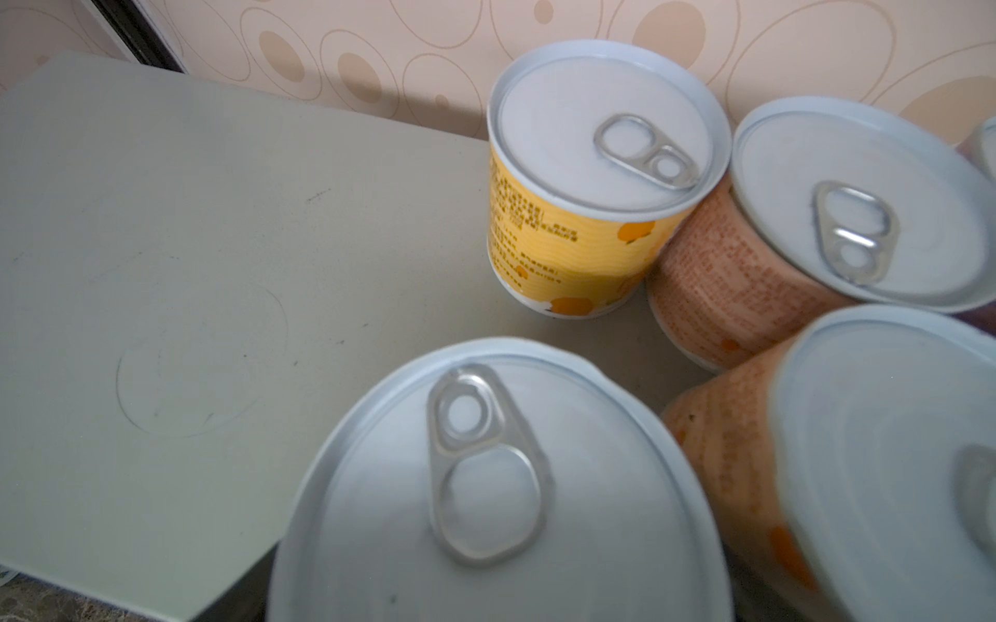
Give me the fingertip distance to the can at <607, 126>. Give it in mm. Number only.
110
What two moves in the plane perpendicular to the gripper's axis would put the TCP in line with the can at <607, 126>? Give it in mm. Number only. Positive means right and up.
(36, 86)
